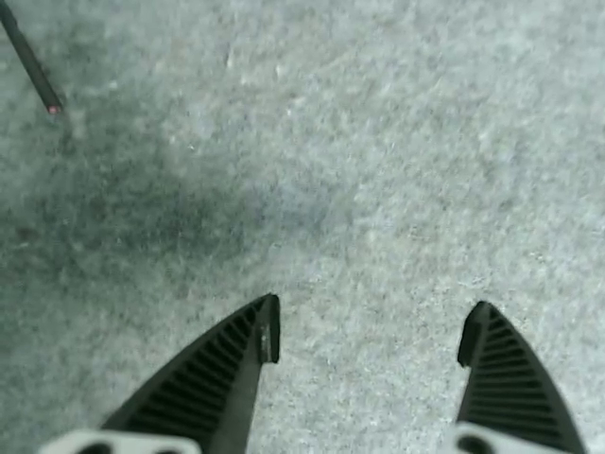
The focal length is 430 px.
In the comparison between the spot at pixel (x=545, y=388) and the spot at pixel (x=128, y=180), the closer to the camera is the spot at pixel (x=545, y=388).
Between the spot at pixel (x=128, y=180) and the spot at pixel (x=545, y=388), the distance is 6.5 inches.
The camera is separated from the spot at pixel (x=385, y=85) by 7.4 inches.
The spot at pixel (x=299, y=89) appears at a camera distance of 7.3 inches.
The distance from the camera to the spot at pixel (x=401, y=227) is 7.3 inches.
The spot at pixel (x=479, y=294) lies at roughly 7.3 inches from the camera.
